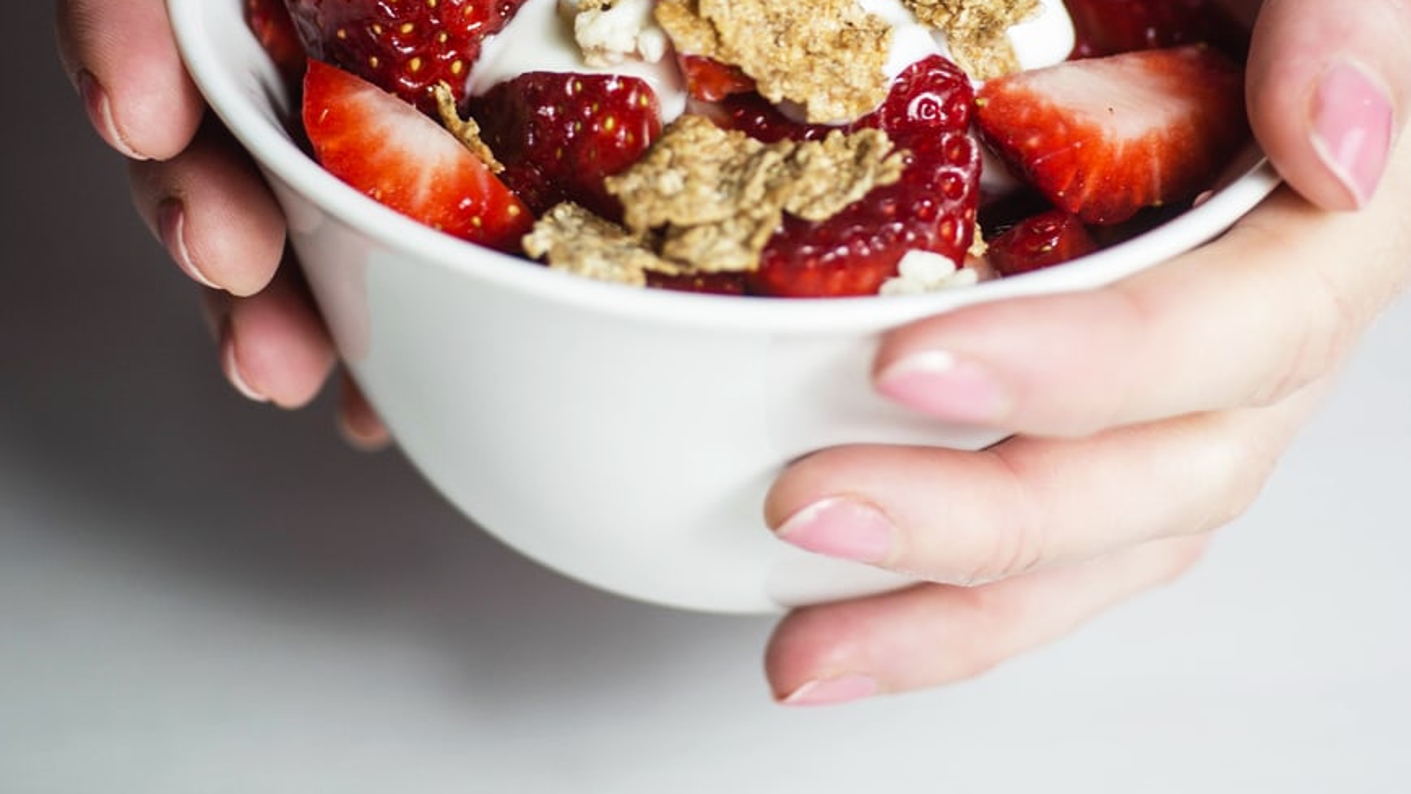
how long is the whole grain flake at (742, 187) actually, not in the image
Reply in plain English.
Lengthwise, the whole grain flake at (742, 187) comes in at around 2.9 centimetres.
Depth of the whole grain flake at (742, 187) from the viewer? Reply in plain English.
The camera's distance to the whole grain flake at (742, 187) comes out to 26.0 centimetres.
